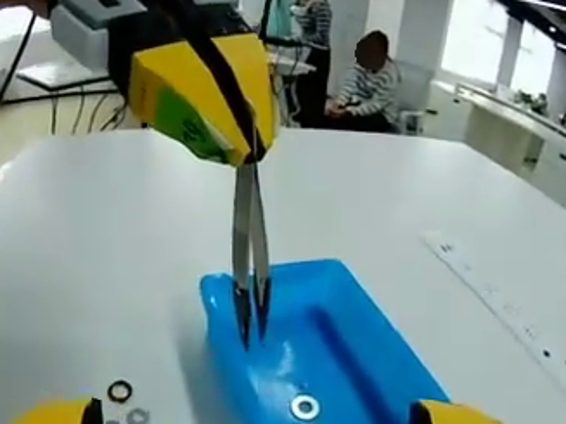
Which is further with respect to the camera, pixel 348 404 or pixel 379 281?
pixel 379 281

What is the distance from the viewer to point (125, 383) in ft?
0.726

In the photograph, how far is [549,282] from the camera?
0.431 meters

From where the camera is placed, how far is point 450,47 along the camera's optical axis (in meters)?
4.237

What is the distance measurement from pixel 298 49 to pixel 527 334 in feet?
7.108

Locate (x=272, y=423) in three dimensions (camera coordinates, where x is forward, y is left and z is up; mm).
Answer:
(215, 5, -141)

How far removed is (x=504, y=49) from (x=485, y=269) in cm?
585.9

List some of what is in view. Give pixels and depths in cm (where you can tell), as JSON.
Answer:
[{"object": "tweezers", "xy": [250, 253]}, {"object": "container", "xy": [352, 364], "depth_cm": 26.8}]

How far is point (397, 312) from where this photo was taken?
13.32 inches

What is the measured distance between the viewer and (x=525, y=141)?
2.812m

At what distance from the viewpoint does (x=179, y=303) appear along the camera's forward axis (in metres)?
0.303

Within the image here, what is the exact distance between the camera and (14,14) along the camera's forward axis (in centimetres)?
280.9

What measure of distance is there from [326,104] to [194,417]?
233.5 centimetres

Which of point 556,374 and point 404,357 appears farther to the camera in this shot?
point 556,374

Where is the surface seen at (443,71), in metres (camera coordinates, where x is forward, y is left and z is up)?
(4.376, -2.190, 1.927)

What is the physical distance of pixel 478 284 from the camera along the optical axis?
15.75 inches

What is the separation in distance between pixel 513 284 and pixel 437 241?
0.126m

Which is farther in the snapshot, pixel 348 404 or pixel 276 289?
pixel 276 289
